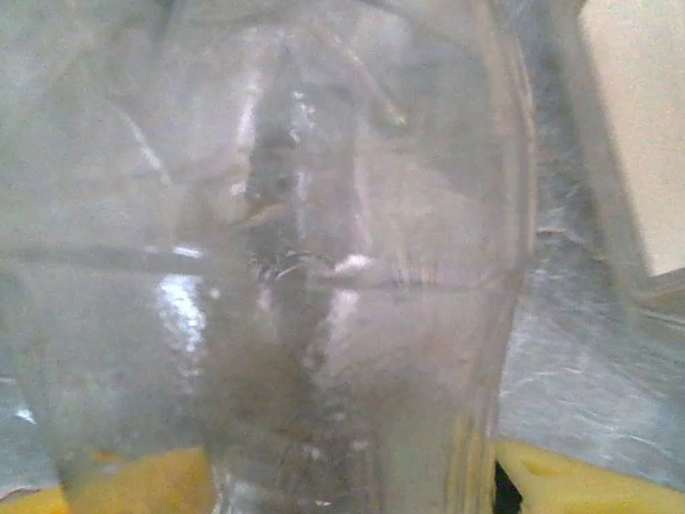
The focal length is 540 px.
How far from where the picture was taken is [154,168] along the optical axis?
0.419ft

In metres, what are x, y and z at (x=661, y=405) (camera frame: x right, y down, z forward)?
(0.085, 0.040, 0.143)

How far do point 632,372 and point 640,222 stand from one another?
1.56 inches

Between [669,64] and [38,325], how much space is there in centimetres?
17.1

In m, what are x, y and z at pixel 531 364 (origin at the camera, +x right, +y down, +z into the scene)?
(0.049, 0.028, 0.139)

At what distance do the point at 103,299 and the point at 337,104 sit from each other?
0.073 m

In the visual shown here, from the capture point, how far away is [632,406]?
0.467ft

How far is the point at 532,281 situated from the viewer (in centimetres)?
13.8

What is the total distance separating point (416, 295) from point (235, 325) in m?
0.044

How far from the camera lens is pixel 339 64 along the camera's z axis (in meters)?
0.128

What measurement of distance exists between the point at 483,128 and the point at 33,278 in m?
0.115

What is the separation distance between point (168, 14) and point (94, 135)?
3.4 centimetres

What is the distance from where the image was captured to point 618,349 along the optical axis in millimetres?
141

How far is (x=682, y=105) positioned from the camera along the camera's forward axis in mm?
139

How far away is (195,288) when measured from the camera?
0.128 m

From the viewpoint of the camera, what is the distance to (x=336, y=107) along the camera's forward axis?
128mm

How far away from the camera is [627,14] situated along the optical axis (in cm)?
13.6

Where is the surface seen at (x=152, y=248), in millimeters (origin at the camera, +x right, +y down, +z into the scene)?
(-46, -2, 128)
